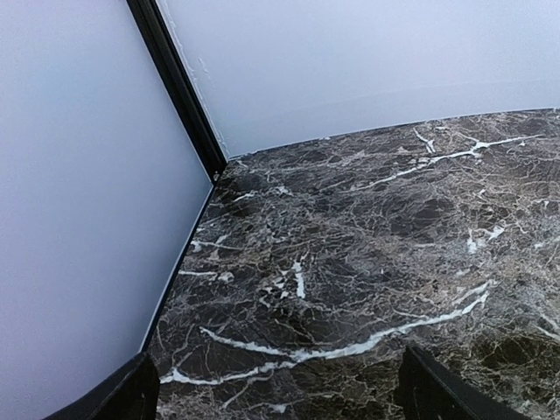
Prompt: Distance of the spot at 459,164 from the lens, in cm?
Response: 28.7 centimeters

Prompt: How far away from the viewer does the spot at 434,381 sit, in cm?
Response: 7.1 centimeters

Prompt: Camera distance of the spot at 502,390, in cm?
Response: 12.0 centimeters

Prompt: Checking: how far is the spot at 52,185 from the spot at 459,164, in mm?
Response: 410 millimeters

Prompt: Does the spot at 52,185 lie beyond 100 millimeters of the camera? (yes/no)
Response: Yes

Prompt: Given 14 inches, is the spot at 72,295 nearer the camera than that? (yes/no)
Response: Yes

